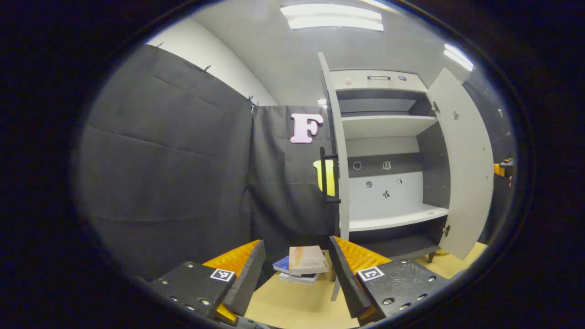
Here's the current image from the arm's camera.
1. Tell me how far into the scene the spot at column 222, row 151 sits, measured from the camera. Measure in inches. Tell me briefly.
It's 35.1 inches away.
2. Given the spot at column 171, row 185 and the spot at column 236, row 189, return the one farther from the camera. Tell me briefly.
the spot at column 236, row 189
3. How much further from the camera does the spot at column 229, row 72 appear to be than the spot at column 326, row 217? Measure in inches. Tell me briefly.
The spot at column 229, row 72 sits 17.1 inches further back.
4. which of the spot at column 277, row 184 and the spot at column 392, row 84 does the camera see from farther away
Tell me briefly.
The spot at column 277, row 184 is the more distant one.
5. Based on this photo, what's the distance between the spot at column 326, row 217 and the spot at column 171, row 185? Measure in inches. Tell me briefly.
Straight line: 37.9 inches.
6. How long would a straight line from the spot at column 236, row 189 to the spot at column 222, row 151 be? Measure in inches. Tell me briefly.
It's about 12.4 inches.
